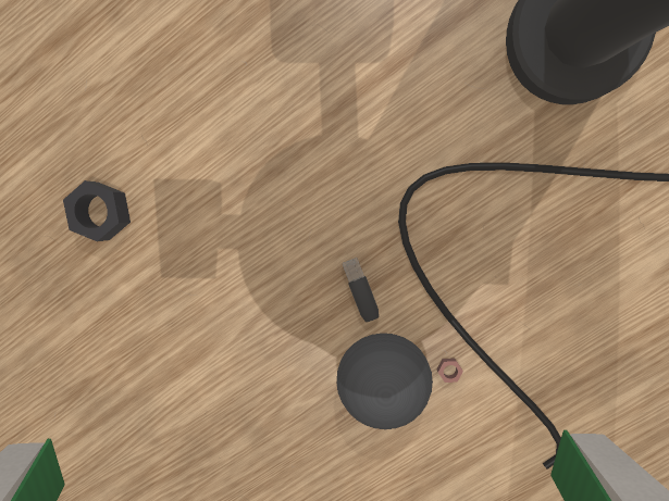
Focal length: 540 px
Input: side-to-side offset of the ball from fingertips
A) 5.0 cm to the left
B) 5.0 cm to the right
Output: B
Input: side-to-side offset of the nut located at (449, 377) from fingertips
A) 10.7 cm to the right
B) 10.7 cm to the left
Output: A
Input: side-to-side offset of the plug from fingertips
A) 4.0 cm to the right
B) 4.0 cm to the left
Output: A
Input: side-to-side offset of the nut located at (82, 213) from fingertips
A) 16.6 cm to the left
B) 16.6 cm to the right
Output: A
